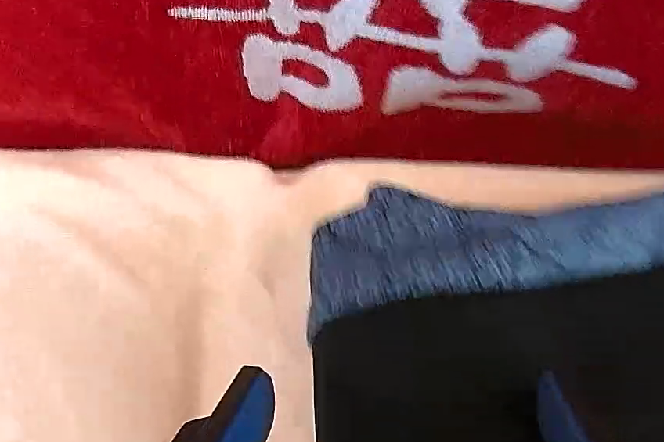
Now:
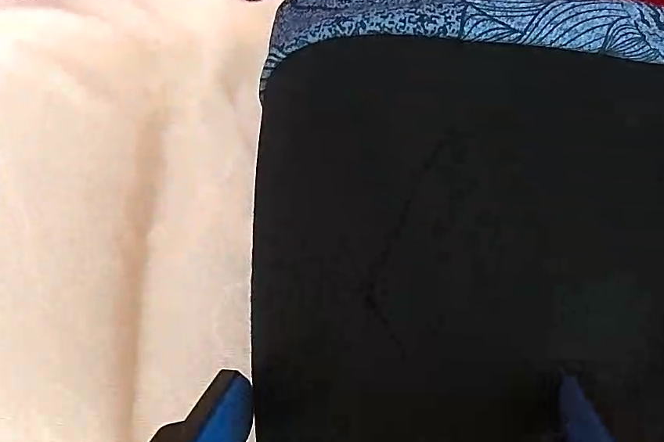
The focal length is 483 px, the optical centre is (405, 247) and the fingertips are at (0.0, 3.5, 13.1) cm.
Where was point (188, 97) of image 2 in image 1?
[223, 279]
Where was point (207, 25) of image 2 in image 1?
[237, 206]
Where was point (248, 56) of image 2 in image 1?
[285, 250]
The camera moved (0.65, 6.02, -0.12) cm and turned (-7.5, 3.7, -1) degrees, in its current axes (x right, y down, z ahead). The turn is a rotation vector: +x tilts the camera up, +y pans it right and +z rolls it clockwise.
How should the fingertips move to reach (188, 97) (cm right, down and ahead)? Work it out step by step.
Match in image 1: (223, 279)
Lens distortion: too large to triangulate
Depth ~ 19.3 cm
Right of the camera ~ -9.7 cm
Down from the camera ~ -6.7 cm
From the fingertips = (right, down, depth) - fingertips = (-9.7, -6.7, 19.3) - (0.0, 3.5, 13.1) = (-9.7, -10.2, 6.2) cm
Is that point where the fingertips would close? no
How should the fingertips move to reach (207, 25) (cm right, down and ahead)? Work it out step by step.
Match in image 1: (237, 206)
Lens distortion: too large to triangulate
Depth ~ 20.2 cm
Right of the camera ~ -9.6 cm
Down from the camera ~ -10.8 cm
From the fingertips = (right, down, depth) - fingertips = (-9.6, -10.8, 20.2) - (0.0, 3.5, 13.1) = (-9.6, -14.3, 7.1) cm
Is that point where the fingertips would close? no
